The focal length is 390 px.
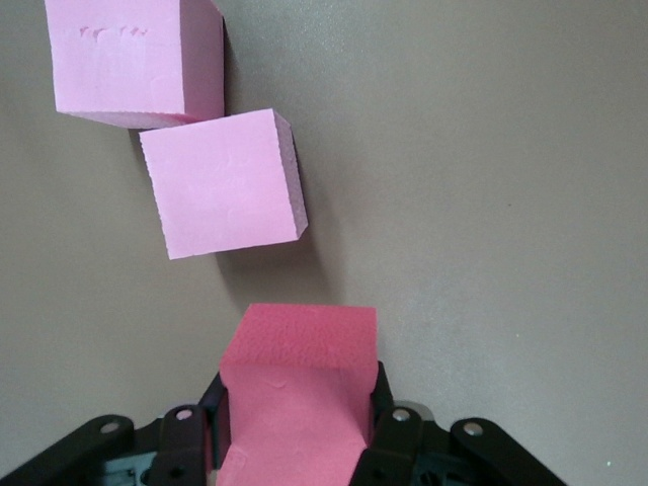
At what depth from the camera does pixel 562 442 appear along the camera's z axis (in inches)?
10.18

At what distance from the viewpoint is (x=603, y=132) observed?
0.223 m

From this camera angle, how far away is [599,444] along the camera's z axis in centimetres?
25.8

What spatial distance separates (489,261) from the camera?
239 mm

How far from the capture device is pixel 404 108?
0.740ft

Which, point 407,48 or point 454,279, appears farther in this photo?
point 454,279

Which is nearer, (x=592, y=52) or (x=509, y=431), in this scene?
(x=592, y=52)

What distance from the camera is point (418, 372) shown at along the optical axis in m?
0.254

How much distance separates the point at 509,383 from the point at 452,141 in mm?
159

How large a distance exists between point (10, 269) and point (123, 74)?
170mm

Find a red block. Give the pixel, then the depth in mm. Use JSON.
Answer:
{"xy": [300, 349], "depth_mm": 143}

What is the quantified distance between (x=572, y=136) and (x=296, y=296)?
0.618ft

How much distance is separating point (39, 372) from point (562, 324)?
13.69 inches

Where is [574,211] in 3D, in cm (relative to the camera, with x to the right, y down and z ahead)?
(14.7, -2.2, 23.1)

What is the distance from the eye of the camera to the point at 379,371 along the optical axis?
0.150 m

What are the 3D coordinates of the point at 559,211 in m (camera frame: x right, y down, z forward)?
(0.138, -0.022, 0.232)

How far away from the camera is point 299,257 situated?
24.4 centimetres

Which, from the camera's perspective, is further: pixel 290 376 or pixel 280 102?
pixel 280 102
